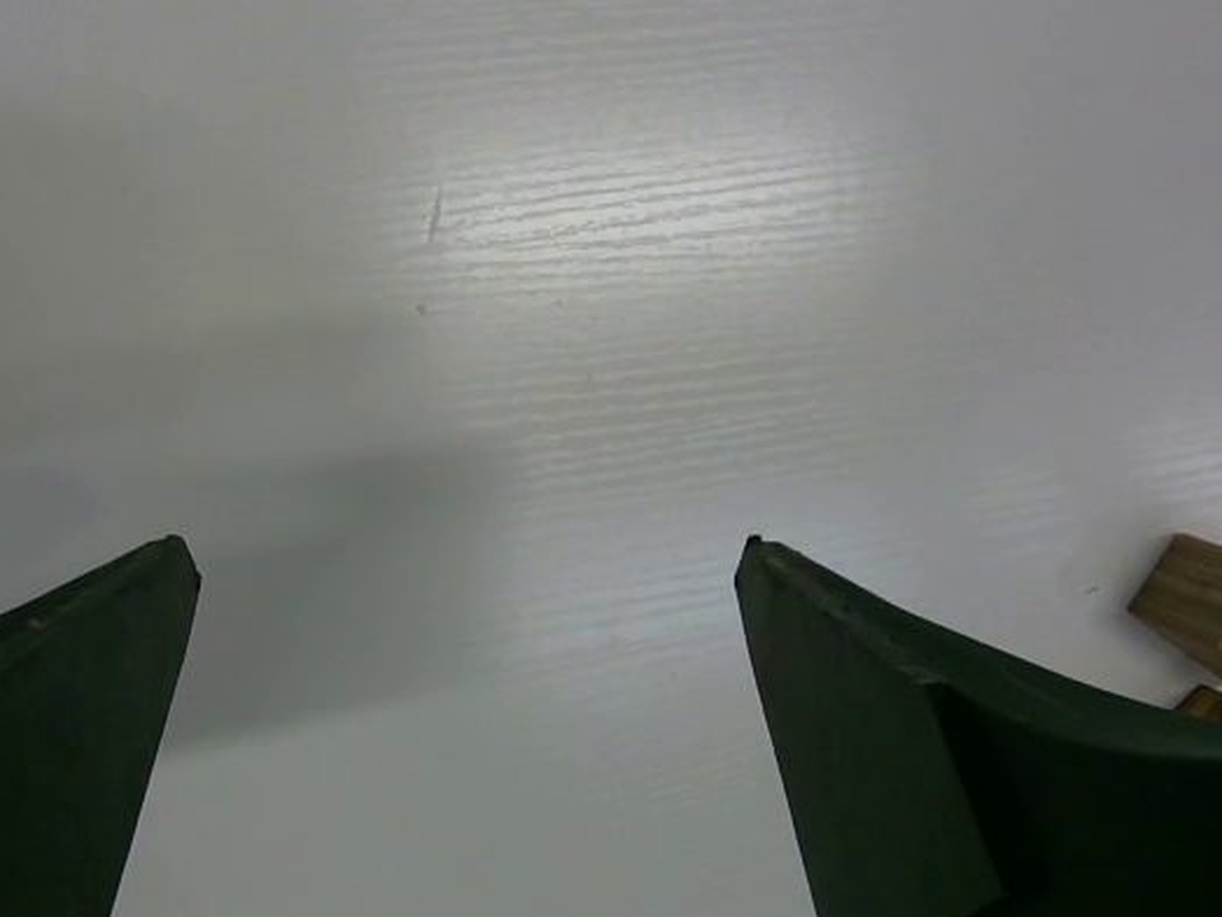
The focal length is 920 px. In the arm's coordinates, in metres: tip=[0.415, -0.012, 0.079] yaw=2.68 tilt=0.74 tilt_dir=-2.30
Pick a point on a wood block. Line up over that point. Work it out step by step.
Wood block: pixel (1185, 598)
Spot straight below the gripper: (404, 480)
Offset right in the image ≈ 0.232 m
Offset up in the image ≈ -0.048 m
Image right, in the arm's axes = (cos(yaw), sin(yaw)) = (cos(2.68), sin(2.68)) = (-0.895, 0.445)
Image up, in the arm's axes = (-sin(yaw), cos(yaw)) = (-0.445, -0.895)
Move = offset right * image right + offset up * image up = 0.232 * (-0.895, 0.445) + (-0.048) * (-0.445, -0.895) = (-0.186, 0.146) m
Target = tip + move = (0.415, -0.012) + (-0.186, 0.146) = (0.229, 0.134) m
Distance to move = sqrt((-0.186)^2 + 0.146^2) = 0.236 m
Lined up before the move (within 0.02 m)? 0.236 >= 0.02, so no
